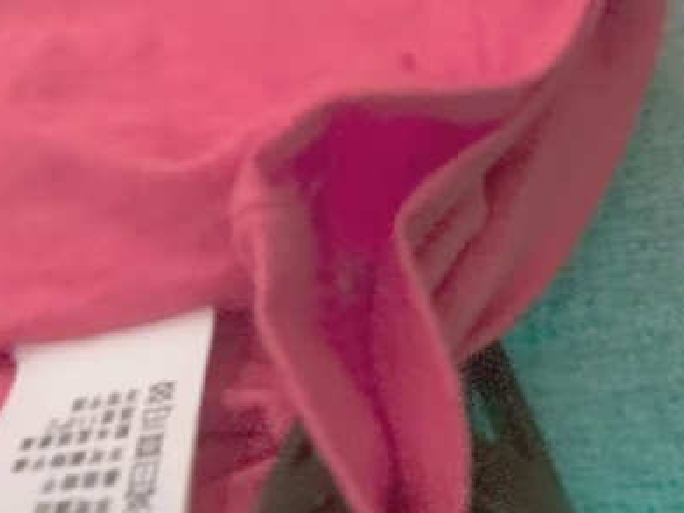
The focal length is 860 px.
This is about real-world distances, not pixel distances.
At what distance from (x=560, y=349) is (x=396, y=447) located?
0.96 inches

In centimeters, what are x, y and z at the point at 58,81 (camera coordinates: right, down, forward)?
(-3.8, -2.4, 12.0)

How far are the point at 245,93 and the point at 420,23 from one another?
0.02 meters

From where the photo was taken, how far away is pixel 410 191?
8.9 cm

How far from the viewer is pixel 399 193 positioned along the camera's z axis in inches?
3.55

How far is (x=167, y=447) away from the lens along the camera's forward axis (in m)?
0.09

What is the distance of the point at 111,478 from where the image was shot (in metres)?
0.09

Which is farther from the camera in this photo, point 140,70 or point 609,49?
point 140,70

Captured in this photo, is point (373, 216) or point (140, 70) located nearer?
point (373, 216)

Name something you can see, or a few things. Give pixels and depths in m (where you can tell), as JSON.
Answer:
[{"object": "red fabric", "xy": [366, 356]}, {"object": "white care label", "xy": [79, 457], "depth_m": 0.096}]

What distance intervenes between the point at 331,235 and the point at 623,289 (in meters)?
0.03

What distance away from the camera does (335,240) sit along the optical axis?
0.300ft

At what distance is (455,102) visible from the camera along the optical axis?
8.5 centimetres

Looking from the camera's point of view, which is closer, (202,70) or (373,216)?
(373,216)

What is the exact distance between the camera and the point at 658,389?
9.1cm

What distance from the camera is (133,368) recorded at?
0.335 ft

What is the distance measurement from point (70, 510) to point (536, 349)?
5.3 centimetres

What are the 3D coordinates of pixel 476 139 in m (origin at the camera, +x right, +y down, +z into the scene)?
(0.014, -0.012, 0.088)
